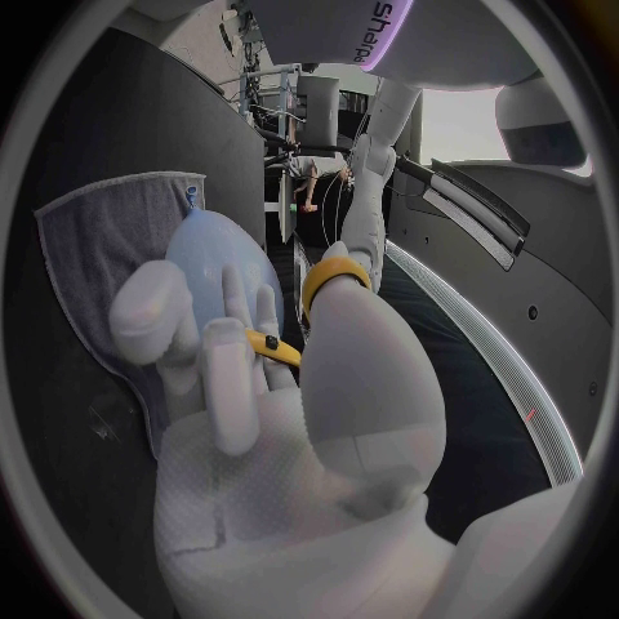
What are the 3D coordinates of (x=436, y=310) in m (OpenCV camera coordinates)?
(1.358, 0.020, 1.502)

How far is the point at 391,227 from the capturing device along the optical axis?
2.61 m

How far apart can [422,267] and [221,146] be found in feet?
7.32

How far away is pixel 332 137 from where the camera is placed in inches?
46.04

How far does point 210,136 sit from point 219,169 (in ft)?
0.23

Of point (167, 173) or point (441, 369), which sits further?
point (441, 369)

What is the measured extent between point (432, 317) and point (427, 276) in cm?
55.9

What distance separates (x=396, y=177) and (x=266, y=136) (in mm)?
2628

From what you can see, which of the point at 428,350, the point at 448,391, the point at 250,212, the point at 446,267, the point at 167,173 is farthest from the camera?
the point at 446,267

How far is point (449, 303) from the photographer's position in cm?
140.7

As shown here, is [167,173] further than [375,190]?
No

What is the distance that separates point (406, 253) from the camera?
7.075 feet

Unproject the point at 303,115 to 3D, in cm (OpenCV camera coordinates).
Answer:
(-1.8, -126.5, 109.0)

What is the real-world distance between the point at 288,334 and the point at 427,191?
1.02m

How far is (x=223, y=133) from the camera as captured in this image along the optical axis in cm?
31.2

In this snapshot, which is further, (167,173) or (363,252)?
(363,252)

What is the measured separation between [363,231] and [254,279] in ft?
0.98

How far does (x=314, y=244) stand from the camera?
2871 millimetres

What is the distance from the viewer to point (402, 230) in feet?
7.45

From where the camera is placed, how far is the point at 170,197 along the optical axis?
19.9 cm

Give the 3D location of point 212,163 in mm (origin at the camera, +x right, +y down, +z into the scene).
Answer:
(-204, -253, 295)

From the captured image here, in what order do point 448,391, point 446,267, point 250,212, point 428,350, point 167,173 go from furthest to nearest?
point 446,267
point 428,350
point 448,391
point 250,212
point 167,173

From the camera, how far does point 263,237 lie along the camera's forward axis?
2.297 ft
